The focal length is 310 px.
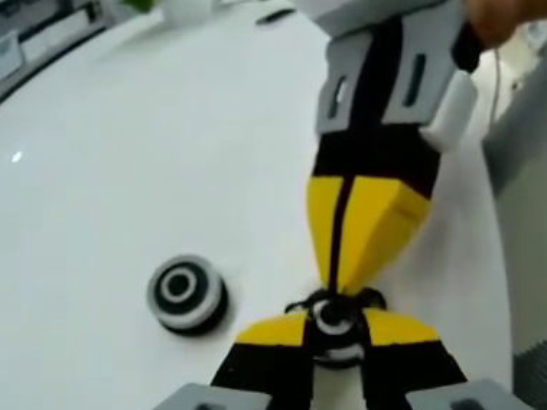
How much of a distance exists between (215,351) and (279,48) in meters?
0.41

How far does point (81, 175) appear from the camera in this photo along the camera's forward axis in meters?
0.27

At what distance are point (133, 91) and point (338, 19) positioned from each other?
36.4 cm

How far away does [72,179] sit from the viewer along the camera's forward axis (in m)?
0.27

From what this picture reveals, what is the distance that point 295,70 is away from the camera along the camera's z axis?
344 millimetres

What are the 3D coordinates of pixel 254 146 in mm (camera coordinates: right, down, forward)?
(-16, -47, 249)

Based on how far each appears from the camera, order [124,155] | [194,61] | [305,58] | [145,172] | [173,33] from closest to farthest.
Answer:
[145,172] → [124,155] → [305,58] → [194,61] → [173,33]

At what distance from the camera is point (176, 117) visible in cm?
30.9

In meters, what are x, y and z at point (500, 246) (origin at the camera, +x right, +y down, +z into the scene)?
(0.133, 0.029, 0.146)

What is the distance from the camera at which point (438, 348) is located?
0.07m

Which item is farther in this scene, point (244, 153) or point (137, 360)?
point (244, 153)

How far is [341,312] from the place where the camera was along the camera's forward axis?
12.5 cm

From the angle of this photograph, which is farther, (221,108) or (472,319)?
(221,108)

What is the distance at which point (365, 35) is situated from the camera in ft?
0.44

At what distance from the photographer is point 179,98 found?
34.1cm

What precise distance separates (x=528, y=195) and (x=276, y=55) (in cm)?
35.6

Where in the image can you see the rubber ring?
(331, 298)

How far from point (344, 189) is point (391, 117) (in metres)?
0.03
